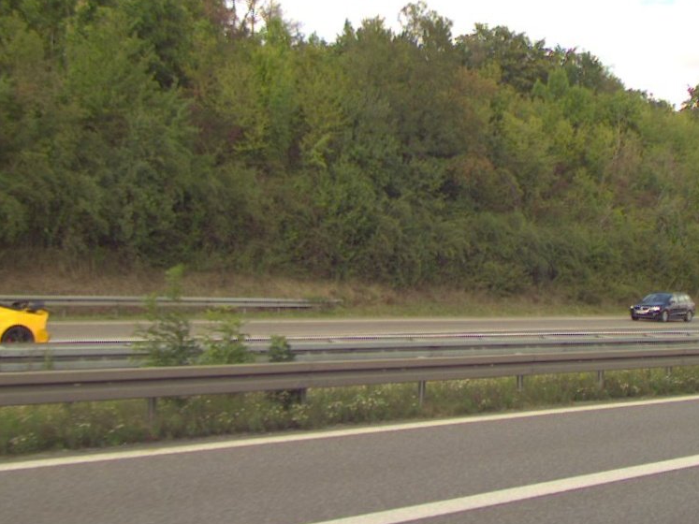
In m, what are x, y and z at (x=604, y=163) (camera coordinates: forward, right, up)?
(72.59, 20.05, 7.46)

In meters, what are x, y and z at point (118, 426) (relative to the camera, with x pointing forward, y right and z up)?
(9.69, -2.40, -1.65)

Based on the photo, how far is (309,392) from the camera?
499 inches

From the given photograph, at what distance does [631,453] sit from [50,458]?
550cm

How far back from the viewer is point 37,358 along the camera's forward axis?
42.4 ft

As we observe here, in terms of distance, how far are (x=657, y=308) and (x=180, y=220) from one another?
78.6 ft

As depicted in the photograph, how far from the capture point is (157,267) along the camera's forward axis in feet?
120

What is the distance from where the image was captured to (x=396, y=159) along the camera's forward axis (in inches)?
1856

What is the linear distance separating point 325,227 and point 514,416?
3141 cm

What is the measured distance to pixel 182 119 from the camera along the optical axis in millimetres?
44291

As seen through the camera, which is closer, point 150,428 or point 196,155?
point 150,428

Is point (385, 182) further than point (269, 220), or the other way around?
point (385, 182)

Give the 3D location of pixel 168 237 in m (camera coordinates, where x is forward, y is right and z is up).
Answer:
(37.20, -7.15, 0.93)

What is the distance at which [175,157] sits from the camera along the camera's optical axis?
3697cm

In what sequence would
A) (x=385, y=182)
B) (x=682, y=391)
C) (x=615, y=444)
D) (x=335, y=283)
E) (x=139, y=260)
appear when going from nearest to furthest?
(x=615, y=444), (x=682, y=391), (x=139, y=260), (x=335, y=283), (x=385, y=182)

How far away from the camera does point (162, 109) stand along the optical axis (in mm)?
39652

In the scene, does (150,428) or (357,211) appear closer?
(150,428)

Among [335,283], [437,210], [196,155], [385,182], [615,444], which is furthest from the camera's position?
[437,210]

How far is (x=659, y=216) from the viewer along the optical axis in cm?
6965

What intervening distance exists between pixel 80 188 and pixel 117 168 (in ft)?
5.88

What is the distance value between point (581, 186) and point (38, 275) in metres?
48.5

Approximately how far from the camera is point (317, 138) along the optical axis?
4695 centimetres

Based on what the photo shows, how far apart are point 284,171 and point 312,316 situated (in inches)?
397
